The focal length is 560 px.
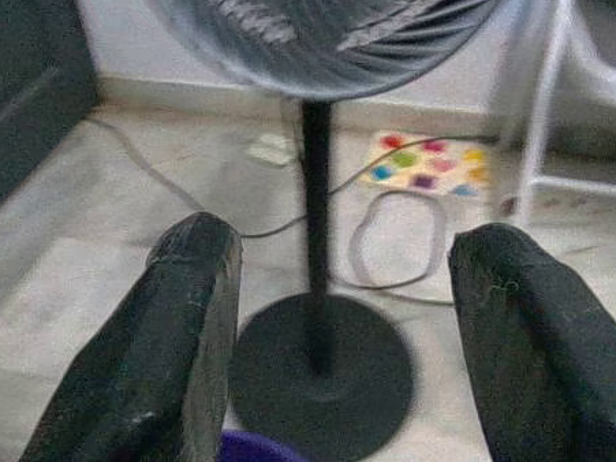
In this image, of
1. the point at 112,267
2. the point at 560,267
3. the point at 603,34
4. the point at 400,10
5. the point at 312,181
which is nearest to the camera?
the point at 560,267

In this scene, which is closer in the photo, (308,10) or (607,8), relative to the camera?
(308,10)

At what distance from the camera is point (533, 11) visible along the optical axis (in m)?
1.043

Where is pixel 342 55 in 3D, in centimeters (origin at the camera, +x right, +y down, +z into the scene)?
(2.3, -12.0, 37.9)

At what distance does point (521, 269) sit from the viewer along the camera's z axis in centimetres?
7.9

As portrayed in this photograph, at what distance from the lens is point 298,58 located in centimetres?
38.2

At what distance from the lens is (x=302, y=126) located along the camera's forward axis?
0.557 meters

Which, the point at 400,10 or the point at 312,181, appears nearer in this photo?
the point at 400,10

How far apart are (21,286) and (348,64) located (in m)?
0.806

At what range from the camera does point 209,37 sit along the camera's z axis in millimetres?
375

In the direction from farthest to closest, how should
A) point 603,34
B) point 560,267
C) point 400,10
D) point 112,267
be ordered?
point 112,267
point 603,34
point 400,10
point 560,267

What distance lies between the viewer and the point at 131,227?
3.459 feet

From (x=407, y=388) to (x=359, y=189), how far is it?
453 millimetres

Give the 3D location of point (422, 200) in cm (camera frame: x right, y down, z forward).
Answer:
(22.7, -6.2, 110.4)

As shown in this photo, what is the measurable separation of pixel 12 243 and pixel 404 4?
923mm

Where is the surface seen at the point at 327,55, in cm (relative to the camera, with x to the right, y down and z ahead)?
(1.3, -12.1, 38.0)

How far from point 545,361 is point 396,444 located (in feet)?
2.487

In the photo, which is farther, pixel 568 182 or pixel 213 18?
pixel 568 182

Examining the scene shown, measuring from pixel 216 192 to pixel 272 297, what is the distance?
0.978 feet

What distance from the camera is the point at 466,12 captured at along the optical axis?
0.354 metres

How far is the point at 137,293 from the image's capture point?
73mm

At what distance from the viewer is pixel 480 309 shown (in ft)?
0.286
